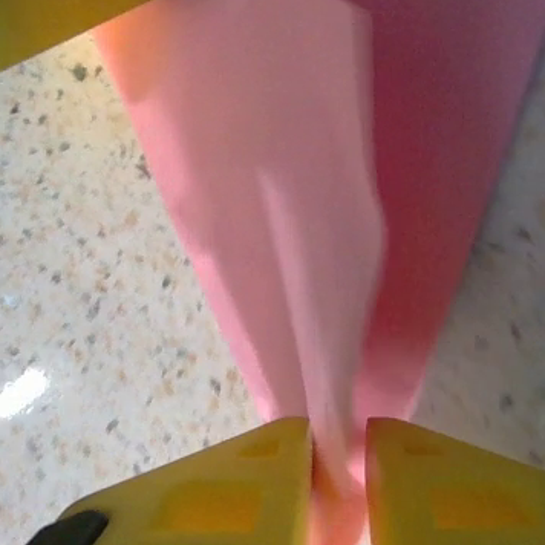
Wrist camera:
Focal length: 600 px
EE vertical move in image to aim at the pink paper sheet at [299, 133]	Up.
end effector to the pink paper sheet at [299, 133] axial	1 inch.
